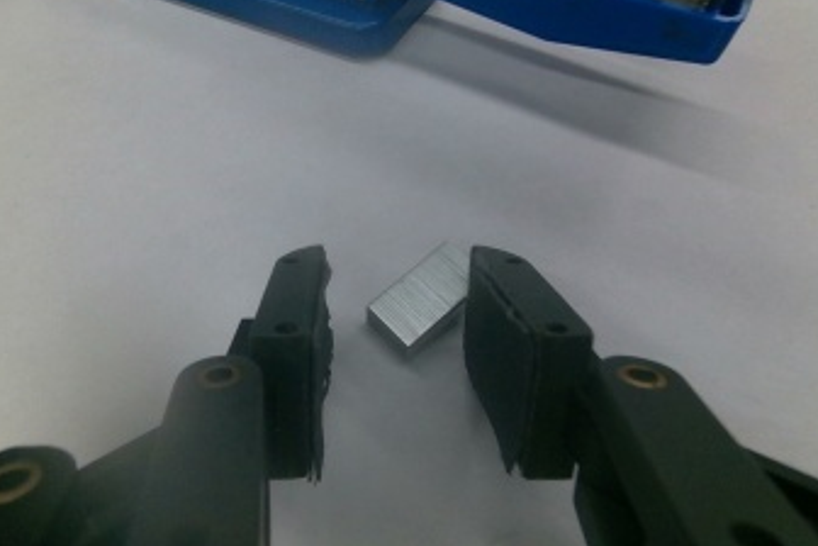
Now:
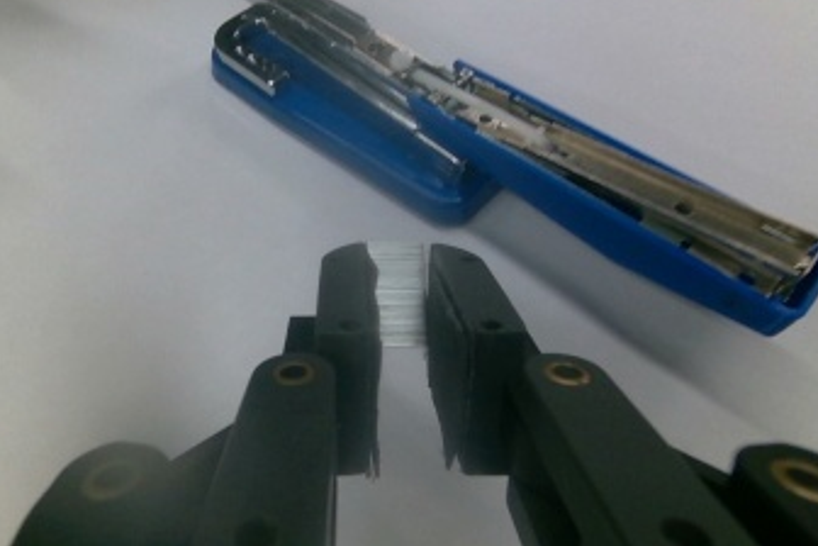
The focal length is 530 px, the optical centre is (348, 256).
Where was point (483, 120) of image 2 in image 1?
out of view
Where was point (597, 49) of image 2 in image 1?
out of view
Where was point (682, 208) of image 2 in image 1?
out of view
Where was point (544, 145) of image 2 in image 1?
out of view
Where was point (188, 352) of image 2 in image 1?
[100, 225]
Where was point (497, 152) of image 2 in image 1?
out of view
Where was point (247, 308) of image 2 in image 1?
[161, 170]
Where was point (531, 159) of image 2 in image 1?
out of view
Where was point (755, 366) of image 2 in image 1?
[694, 127]
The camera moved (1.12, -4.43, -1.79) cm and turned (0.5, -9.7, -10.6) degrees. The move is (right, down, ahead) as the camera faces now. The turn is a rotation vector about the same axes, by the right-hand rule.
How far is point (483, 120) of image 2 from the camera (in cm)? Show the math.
In image 1: out of view, so can't triangulate
Depth ~ 15.7 cm
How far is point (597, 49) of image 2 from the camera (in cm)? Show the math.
In image 1: out of view, so can't triangulate
Depth ~ 21.8 cm
